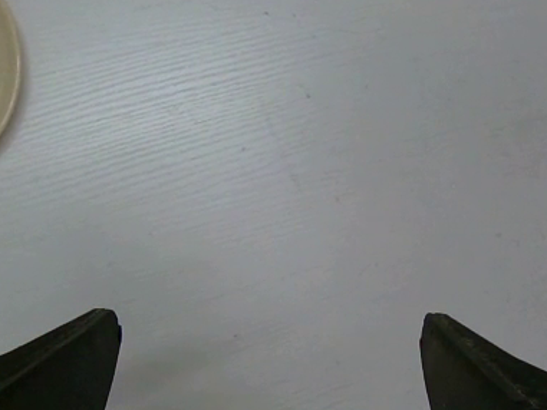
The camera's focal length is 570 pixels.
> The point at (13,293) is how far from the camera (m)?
0.341 meters.
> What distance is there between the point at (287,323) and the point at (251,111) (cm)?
14.5 centimeters.
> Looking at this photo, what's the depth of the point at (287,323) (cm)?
38.2 centimeters.
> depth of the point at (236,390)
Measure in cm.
37.1 centimeters.
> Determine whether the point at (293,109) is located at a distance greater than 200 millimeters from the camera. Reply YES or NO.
YES.
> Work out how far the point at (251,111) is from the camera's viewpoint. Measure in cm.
38.3 centimeters.
